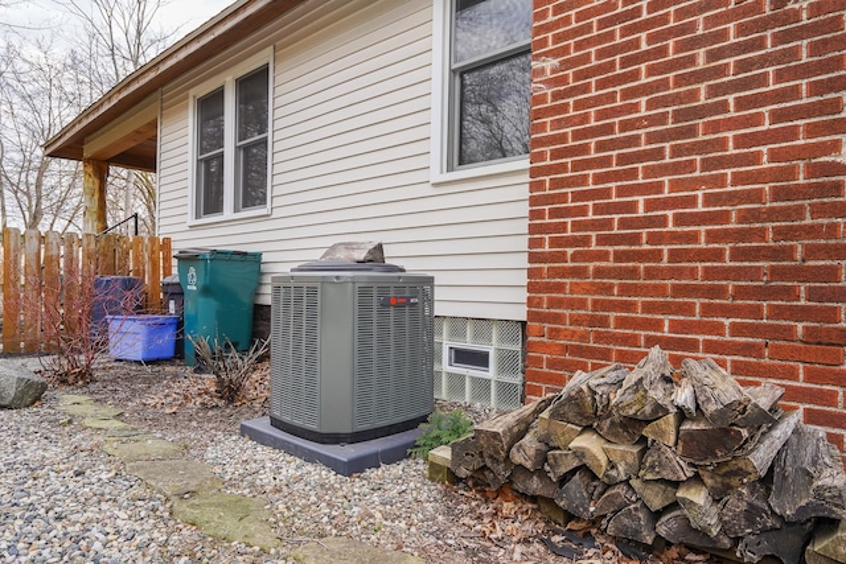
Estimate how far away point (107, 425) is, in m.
3.342
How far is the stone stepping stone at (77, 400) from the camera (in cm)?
399.6
